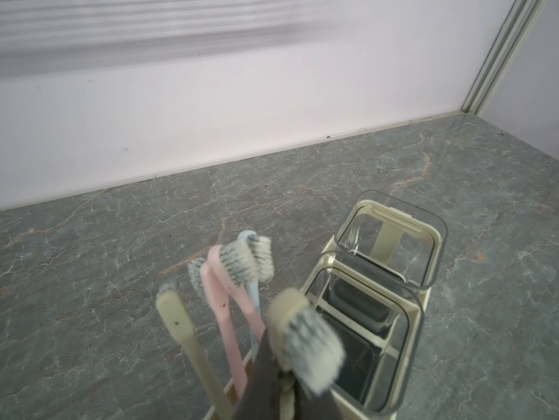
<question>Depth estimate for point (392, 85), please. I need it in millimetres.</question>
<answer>500 mm</answer>
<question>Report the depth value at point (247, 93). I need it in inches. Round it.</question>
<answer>16 in</answer>
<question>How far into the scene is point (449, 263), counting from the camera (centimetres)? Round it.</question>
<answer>30 cm</answer>
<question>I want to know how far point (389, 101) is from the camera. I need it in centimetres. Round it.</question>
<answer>52 cm</answer>
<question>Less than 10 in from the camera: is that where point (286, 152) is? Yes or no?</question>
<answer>No</answer>
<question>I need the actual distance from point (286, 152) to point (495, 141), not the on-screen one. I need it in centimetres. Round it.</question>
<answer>43 cm</answer>
